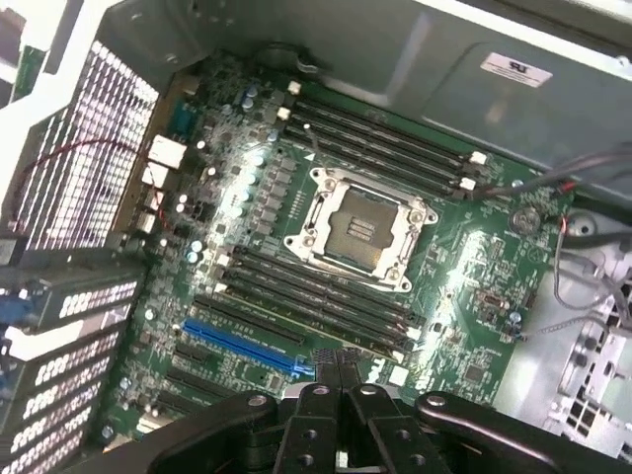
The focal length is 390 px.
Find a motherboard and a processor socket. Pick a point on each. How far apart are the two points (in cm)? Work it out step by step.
Motherboard: pixel (321, 224), depth ≈ 29.3 cm
Processor socket: pixel (360, 229), depth ≈ 29.6 cm
Difference across the image ≈ 3.0 cm
Depth difference = 29.6 - 29.3 = 0.3 cm
Total distance = √(difference across the image² + depth difference²) = √(3.0² + 0.3²) = 3.0 cm
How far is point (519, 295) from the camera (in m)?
0.30
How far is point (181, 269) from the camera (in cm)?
30.2
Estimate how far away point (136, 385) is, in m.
0.30
